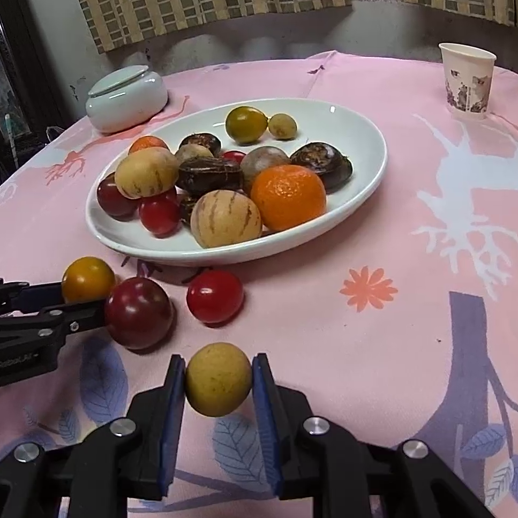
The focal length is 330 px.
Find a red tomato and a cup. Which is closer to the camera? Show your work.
Red tomato: at (214, 295), depth ~ 17.7 cm
Cup: at (461, 63), depth ~ 22.2 cm
Depths: 17.7 < 22.2
Answer: red tomato
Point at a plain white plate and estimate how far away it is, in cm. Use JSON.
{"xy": [336, 126], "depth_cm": 27.4}
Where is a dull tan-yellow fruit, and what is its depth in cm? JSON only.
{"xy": [217, 370], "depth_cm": 10.9}
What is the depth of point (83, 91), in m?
1.256
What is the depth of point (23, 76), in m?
1.032
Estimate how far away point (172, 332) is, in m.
0.193
